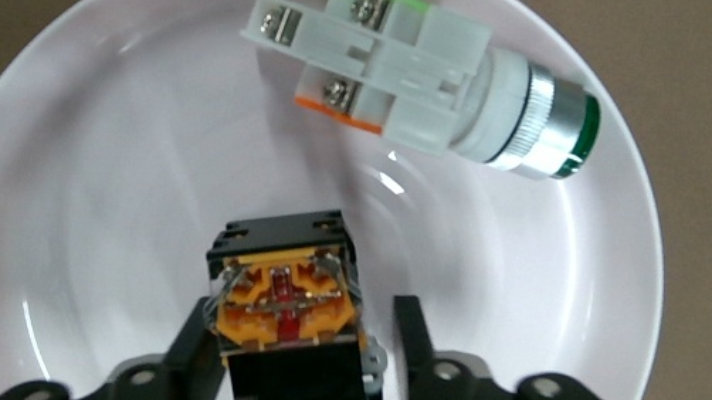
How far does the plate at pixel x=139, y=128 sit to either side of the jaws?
1.7 inches left

